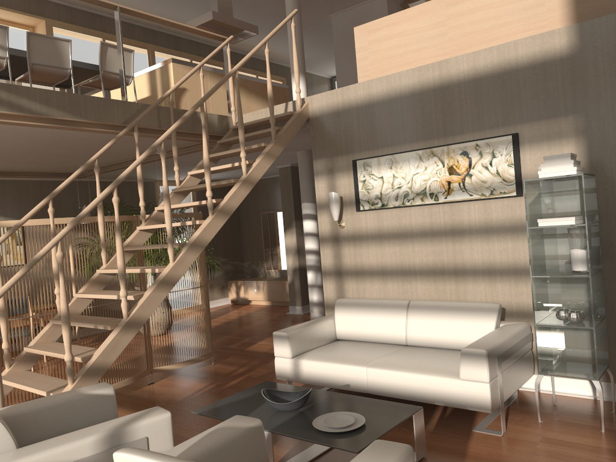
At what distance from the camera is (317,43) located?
10937mm

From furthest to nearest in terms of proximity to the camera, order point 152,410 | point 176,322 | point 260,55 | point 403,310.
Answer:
point 260,55, point 176,322, point 403,310, point 152,410

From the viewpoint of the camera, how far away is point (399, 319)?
431 centimetres

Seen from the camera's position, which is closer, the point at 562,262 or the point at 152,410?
the point at 152,410

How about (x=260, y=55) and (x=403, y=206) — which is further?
(x=260, y=55)

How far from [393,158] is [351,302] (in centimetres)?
134

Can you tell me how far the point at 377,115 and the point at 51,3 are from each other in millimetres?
5965

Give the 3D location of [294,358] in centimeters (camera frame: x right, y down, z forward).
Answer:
(-11, 101, 422)

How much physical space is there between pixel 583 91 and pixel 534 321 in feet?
5.55

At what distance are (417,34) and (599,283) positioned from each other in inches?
104

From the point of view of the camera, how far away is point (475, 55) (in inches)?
168

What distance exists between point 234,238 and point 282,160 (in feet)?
10.5

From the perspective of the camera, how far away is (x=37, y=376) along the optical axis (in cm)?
377

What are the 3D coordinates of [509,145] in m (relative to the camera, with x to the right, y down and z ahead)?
(1.56, -0.66, 4.14)

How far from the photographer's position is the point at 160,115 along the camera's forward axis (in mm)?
5248

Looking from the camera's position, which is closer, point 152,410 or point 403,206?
point 152,410

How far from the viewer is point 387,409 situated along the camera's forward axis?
3138 mm

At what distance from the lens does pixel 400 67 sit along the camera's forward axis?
4.91 meters

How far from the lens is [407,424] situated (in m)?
3.66

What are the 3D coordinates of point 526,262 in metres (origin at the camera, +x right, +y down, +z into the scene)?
(1.69, 0.24, 4.13)

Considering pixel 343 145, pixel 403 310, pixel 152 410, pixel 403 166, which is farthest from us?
pixel 343 145

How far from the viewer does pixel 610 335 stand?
12.5 ft

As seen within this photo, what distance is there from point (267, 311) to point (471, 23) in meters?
5.94
